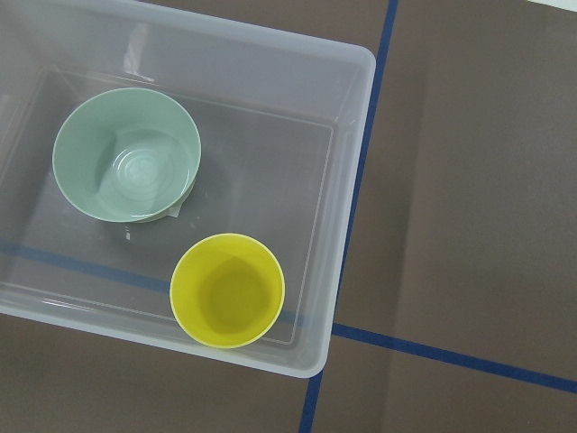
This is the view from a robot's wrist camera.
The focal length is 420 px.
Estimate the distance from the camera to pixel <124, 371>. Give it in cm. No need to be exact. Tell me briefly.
34 centimeters from the camera.
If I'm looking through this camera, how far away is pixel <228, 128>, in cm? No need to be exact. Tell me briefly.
40 centimeters or so.
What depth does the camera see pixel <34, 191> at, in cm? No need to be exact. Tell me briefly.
Around 38 centimeters.
